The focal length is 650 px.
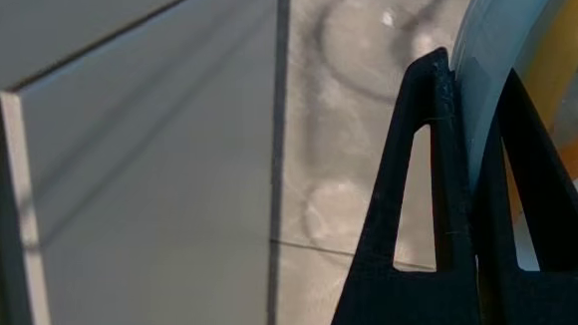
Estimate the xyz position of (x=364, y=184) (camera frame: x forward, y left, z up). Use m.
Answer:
(0.719, -0.085, -0.025)

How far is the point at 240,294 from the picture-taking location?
60.7cm

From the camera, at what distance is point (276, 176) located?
748 mm

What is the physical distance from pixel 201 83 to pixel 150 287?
0.126m

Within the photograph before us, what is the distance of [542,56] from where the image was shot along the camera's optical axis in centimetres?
12.2

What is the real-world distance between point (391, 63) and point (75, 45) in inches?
16.32

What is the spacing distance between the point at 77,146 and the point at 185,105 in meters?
0.114

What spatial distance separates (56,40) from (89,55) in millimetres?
23

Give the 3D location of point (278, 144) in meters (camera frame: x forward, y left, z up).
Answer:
(0.728, 0.008, 0.021)

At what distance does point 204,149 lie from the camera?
449mm

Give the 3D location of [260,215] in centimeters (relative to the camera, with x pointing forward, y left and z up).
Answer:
(61.5, 2.3, -4.8)

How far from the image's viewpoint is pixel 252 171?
56.8 cm

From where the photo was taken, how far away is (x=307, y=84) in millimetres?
687

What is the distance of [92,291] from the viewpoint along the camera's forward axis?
1.094 feet

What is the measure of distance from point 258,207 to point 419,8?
244 mm

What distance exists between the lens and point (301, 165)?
0.732 meters

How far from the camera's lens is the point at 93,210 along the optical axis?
32.2cm
